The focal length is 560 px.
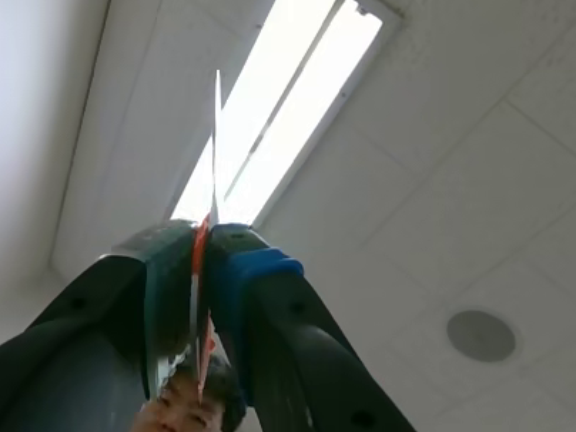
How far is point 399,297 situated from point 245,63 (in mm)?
799

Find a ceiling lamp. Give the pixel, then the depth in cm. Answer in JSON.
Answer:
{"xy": [284, 87], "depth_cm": 146.5}

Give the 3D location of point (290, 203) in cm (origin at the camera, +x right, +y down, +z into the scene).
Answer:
(0.4, -3.7, 165.9)

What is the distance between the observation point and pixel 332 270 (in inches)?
67.59

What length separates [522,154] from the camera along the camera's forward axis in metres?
1.287

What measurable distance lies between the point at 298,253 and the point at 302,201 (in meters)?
0.192

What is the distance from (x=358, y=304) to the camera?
1742 millimetres

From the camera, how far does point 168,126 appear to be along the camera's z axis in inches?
67.38

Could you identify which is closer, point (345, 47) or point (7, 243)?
point (345, 47)

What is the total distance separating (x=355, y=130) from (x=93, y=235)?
1.248 meters

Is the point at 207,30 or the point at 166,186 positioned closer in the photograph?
the point at 207,30

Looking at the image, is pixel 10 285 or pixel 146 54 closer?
pixel 146 54

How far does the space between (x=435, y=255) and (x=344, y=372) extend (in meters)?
1.506

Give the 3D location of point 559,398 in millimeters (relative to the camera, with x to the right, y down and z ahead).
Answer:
(763, 514, 1588)

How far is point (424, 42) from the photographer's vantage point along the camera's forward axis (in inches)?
49.48

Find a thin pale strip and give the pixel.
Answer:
(216, 123)

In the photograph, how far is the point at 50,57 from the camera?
1.501m

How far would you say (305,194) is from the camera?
1.618 metres

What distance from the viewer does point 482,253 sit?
4.778 ft
